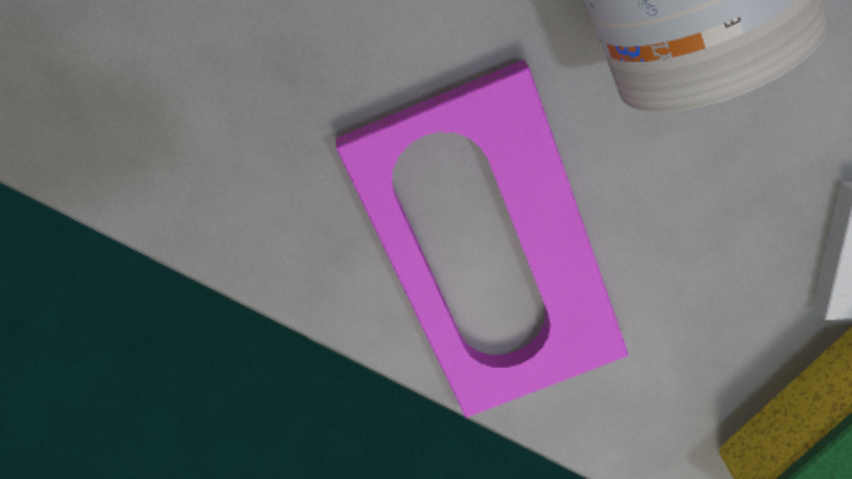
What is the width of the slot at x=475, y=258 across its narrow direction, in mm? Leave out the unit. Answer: 31
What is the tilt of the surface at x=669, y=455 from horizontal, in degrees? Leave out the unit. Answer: 0
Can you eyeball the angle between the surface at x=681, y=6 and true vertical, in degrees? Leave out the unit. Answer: 65
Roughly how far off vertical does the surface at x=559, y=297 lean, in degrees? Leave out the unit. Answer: 90
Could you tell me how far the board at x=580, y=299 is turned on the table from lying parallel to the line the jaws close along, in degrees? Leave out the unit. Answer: 67
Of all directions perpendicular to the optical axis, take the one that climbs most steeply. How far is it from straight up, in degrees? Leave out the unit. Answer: 64
